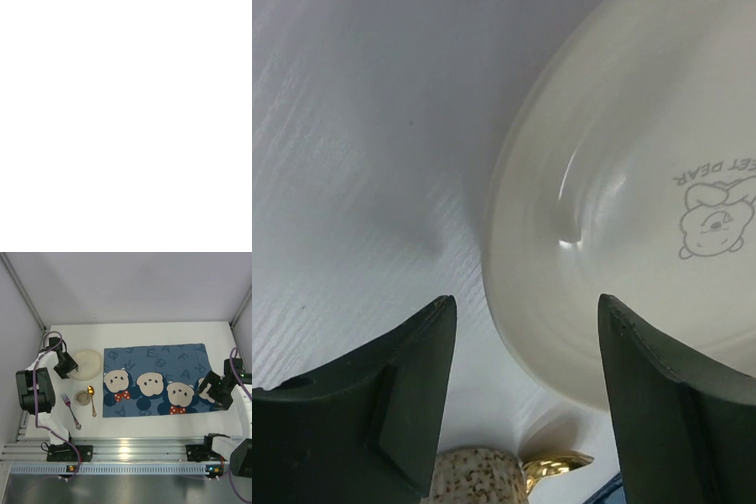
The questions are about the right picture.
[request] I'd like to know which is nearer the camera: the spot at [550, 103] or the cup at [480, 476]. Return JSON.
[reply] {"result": "spot at [550, 103]"}
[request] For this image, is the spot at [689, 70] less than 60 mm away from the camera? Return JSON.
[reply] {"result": false}
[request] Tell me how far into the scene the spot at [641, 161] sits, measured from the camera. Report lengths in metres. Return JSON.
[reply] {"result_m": 0.151}
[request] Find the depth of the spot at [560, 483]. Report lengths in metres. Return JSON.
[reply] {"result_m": 0.261}
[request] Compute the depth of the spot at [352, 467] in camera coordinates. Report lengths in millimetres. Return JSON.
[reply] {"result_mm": 67}
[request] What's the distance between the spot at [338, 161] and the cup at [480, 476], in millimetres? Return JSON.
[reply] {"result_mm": 170}
